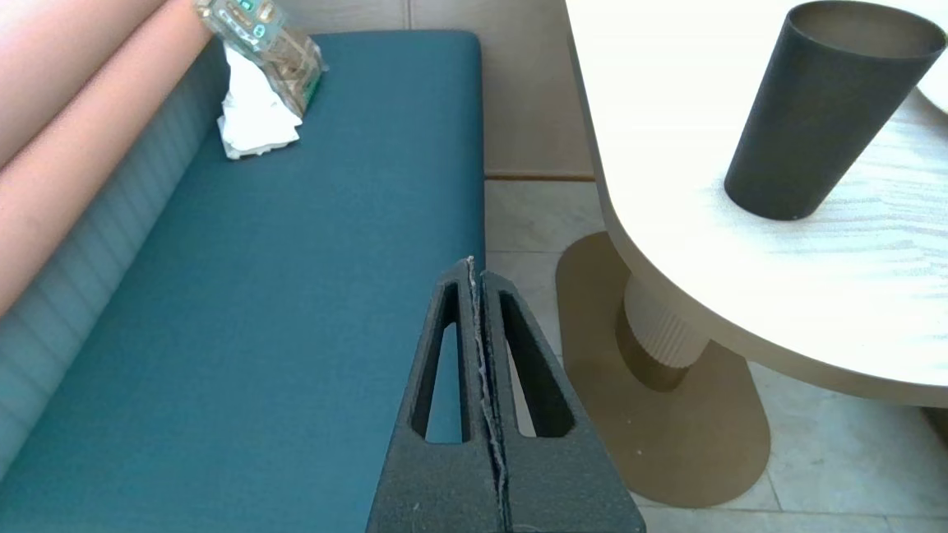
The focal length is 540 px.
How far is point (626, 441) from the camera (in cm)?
107.0
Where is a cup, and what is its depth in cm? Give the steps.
Position in the image: (825, 108)
Opposite edges: (769, 61), (870, 141)
Apparent size = √((870 - 769)² + (141 - 61)²) = 129 px
Actual size ≈ 7.5 cm
Depth = focal length · actual size / apparent size = 540 · 7.5 / 129 = 31.4 cm
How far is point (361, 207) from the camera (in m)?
0.829
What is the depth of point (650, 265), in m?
0.338
